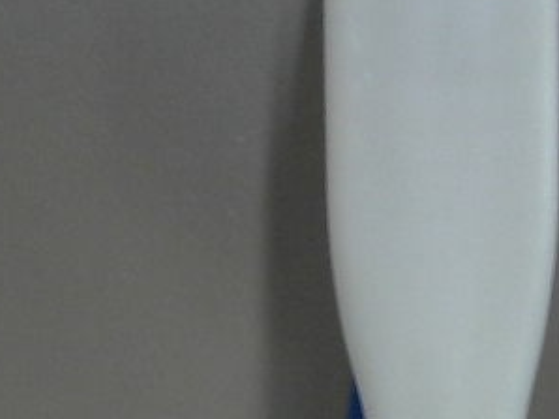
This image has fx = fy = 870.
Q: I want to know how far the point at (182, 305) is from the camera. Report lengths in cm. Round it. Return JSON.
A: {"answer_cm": 24}
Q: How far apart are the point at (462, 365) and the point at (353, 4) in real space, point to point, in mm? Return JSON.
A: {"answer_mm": 62}
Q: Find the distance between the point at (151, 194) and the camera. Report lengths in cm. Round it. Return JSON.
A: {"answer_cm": 24}
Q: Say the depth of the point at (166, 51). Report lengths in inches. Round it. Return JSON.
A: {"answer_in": 10}
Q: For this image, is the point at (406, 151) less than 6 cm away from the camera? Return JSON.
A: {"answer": false}
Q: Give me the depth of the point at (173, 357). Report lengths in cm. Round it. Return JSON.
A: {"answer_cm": 24}
